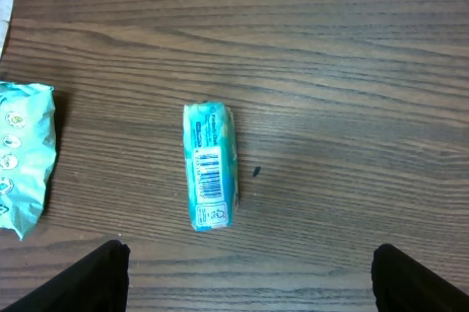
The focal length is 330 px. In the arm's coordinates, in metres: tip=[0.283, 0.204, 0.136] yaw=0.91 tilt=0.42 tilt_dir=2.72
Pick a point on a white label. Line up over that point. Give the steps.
White label: at (207, 165)
Going straight down, the gripper lands at: (280, 184)
Offset right in the picture ~ -0.039 m
Offset up in the picture ~ 0.018 m
Picture right, in the arm's axes = (cos(yaw), sin(yaw)) = (cos(0.91), sin(0.91)) = (0.614, 0.790)
Picture up, in the arm's axes = (-sin(yaw), cos(yaw)) = (-0.790, 0.614)
Move = offset right * picture right + offset up * picture up = -0.039 * (0.614, 0.790) + 0.018 * (-0.790, 0.614) = (-0.038, -0.020) m
Goal = tip + move = (0.283, 0.204) + (-0.038, -0.020) = (0.245, 0.184) m
Length of the move = sqrt((-0.038)**2 + (-0.020)**2) = 0.043 m
Lined up before moving (within 0.02 m)? 0.043 >= 0.02, so no
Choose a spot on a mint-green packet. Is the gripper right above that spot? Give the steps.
Mint-green packet: at (210, 132)
Going straight down, the gripper lands at: (280, 184)
Offset right in the picture ~ -0.038 m
Offset up in the picture ~ 0.038 m
Picture right, in the arm's axes = (cos(yaw), sin(yaw)) = (cos(0.91), sin(0.91)) = (0.614, 0.790)
Picture up, in the arm's axes = (-sin(yaw), cos(yaw)) = (-0.790, 0.614)
Move = offset right * picture right + offset up * picture up = -0.038 * (0.614, 0.790) + 0.038 * (-0.790, 0.614) = (-0.053, -0.007) m
Goal = tip + move = (0.283, 0.204) + (-0.053, -0.007) = (0.230, 0.197) m
Length of the move = sqrt((-0.053)**2 + (-0.007)**2) = 0.053 m
Lined up (within 0.02 m)? 0.053 >= 0.02, so no
